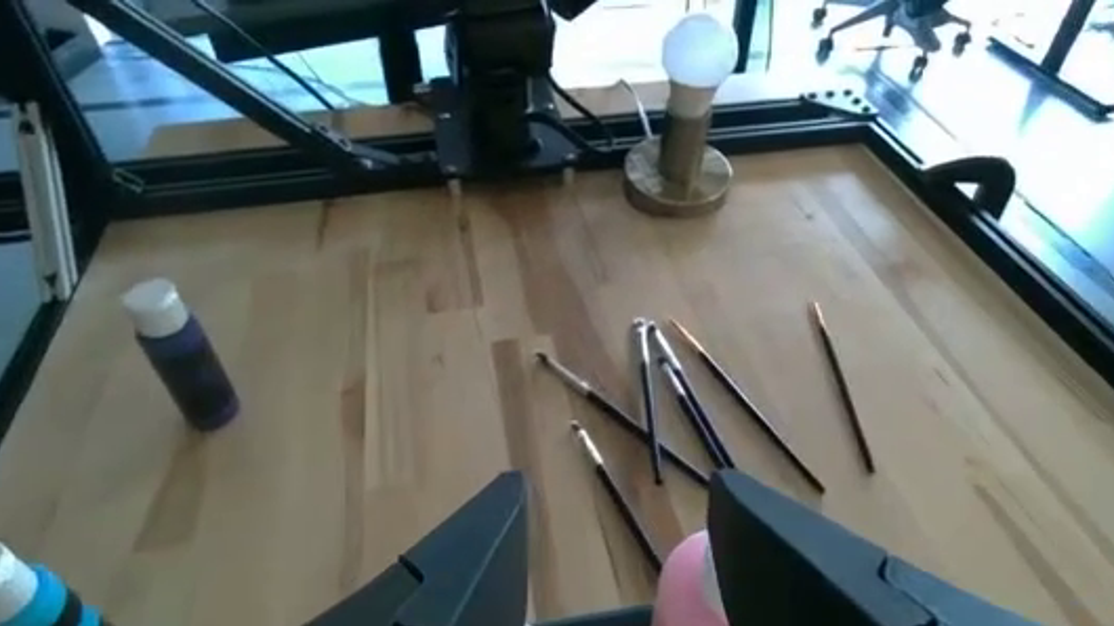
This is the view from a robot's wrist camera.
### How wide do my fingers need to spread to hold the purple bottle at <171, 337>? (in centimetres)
roughly 3.4cm

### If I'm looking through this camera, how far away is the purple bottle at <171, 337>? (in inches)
roughly 15.1in

